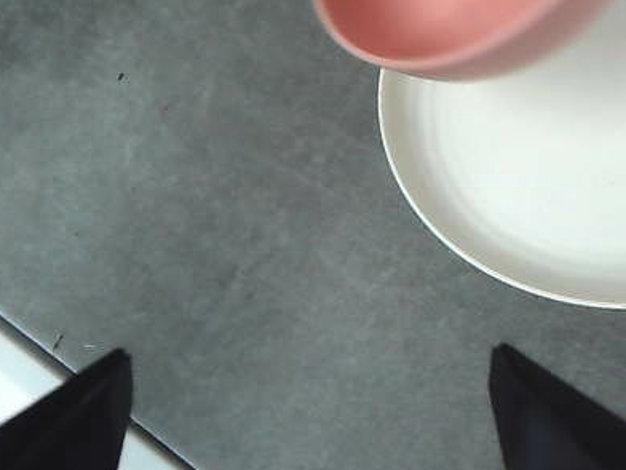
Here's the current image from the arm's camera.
Where along the depth axis is the surface at (87, 146), counting from the camera? Answer in inches. No need to be exact. Answer in JSON.
=> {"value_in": 17}
Where along the depth axis is the surface at (615, 400), counting from the camera? Answer in inches. No need to be exact. Answer in JSON.
=> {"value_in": 11}
I need to know: is the white plate @ (615, 154) over 6.1 inches from the camera? Answer in JSON.
=> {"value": true}
is the surface at (551, 213) more distant from the lens than the surface at (182, 211)
Answer in JSON.
=> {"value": false}
depth from camera for the surface at (607, 72)
Answer in inches. No need to be exact. Answer in JSON.
=> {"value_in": 12}
I want to know how far the surface at (371, 235) is from the camera. Answer in inches. No need to be exact. Answer in JSON.
=> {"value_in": 13}
Measure how far the white plate @ (615, 154) and the surface at (182, 211) are from each other. Answer in inches. No need to be exact. Answer in JSON.
=> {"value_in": 8}
Depth reading at the surface at (332, 323)? Answer in inches. No need to be exact. Answer in JSON.
=> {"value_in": 13}
